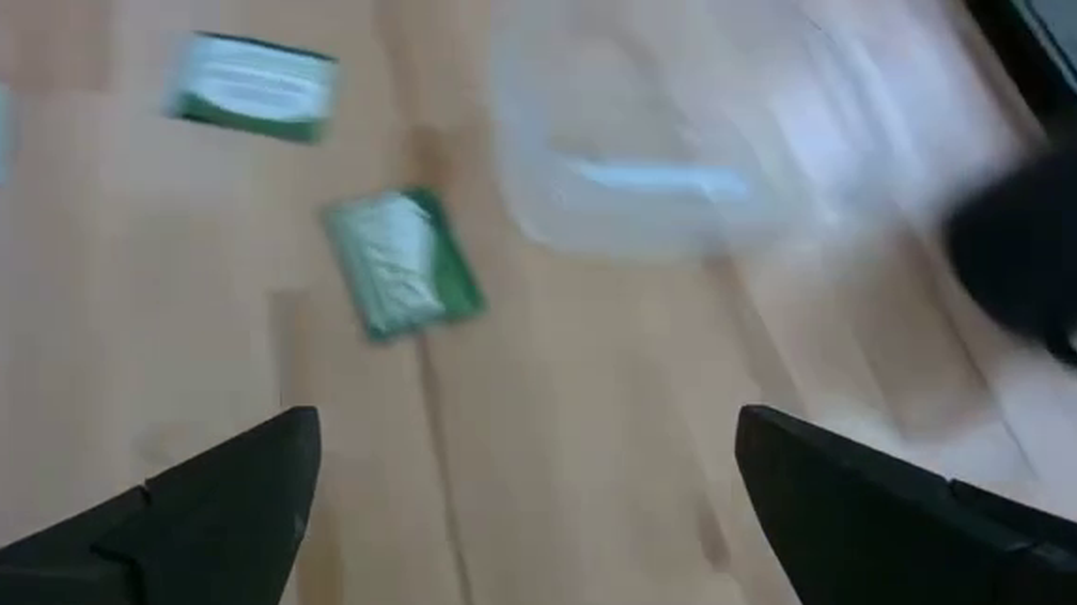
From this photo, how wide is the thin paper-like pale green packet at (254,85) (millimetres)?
Something like 54 mm.
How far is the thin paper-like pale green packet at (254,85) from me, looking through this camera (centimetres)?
It's about 22.1 cm away.
